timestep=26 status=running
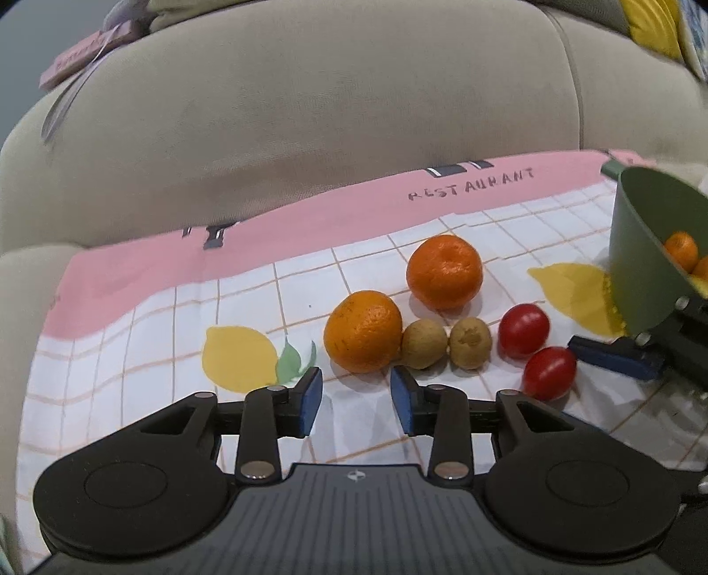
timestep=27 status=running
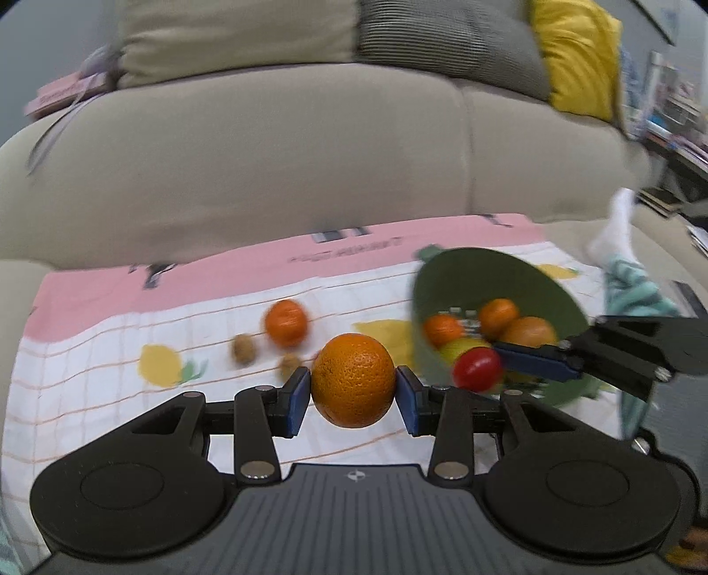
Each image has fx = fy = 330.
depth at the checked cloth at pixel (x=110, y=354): 292 millimetres
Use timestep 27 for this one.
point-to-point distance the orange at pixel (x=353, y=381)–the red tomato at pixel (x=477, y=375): 75 millimetres
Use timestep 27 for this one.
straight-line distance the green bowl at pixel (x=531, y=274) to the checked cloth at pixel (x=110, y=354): 483 millimetres
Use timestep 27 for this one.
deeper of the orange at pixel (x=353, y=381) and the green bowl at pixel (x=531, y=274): the green bowl
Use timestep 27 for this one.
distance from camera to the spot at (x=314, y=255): 456 millimetres
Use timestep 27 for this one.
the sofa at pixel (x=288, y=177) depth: 468 millimetres
